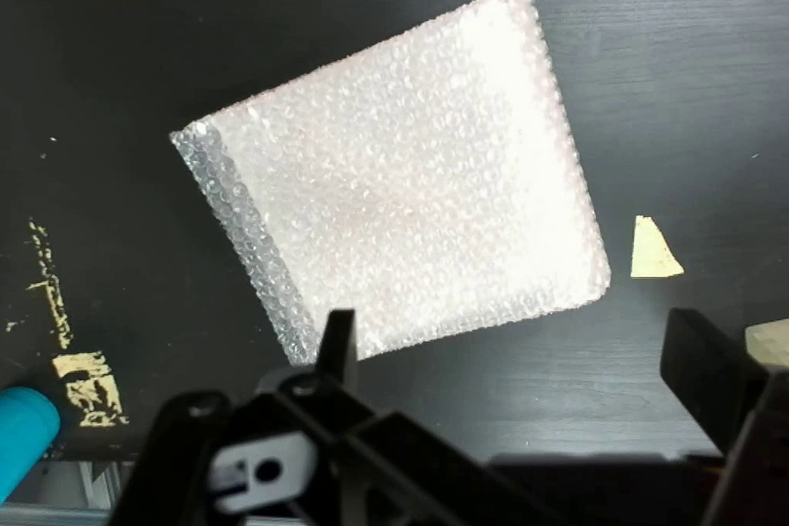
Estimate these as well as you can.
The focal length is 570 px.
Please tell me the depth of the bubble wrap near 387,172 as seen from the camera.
It's about 0.414 metres away.
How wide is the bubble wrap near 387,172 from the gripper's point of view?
I'd put it at 0.265 metres.
